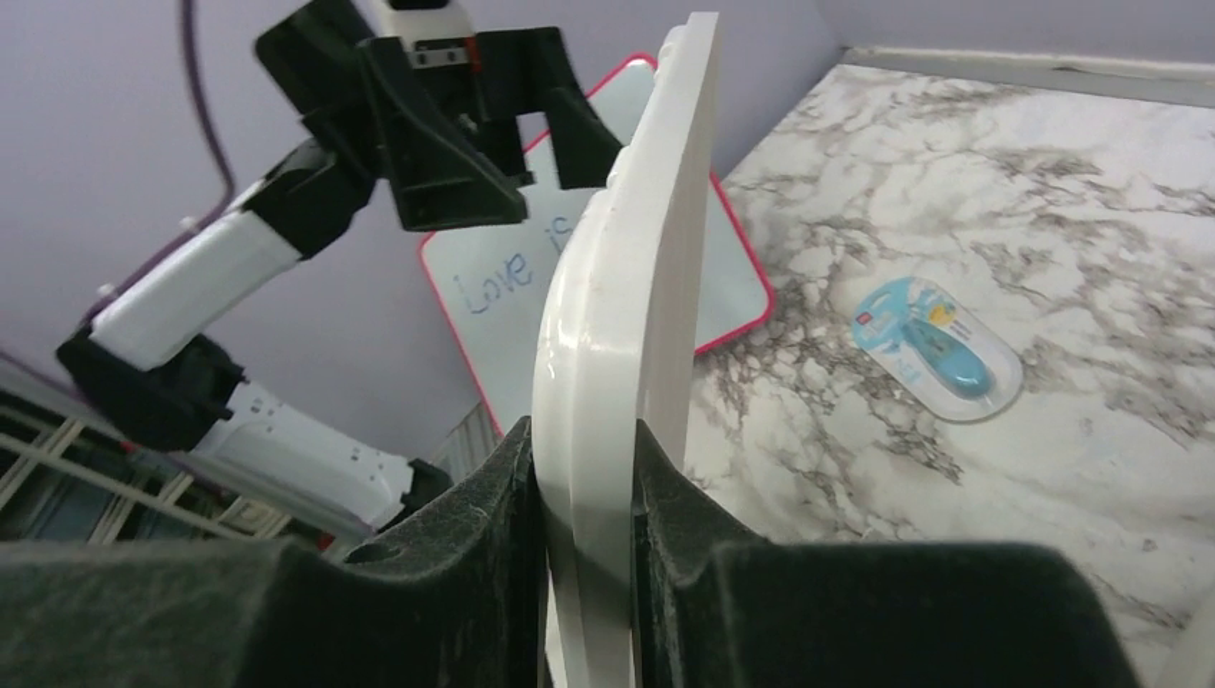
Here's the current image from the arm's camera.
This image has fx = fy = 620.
Prompt: Please work out how wide the blue correction-tape pack is. Round it.
Response: 8 cm

Prompt: What depth would a depth sensor at the camera report for the blue correction-tape pack? Round it.
Response: 47 cm

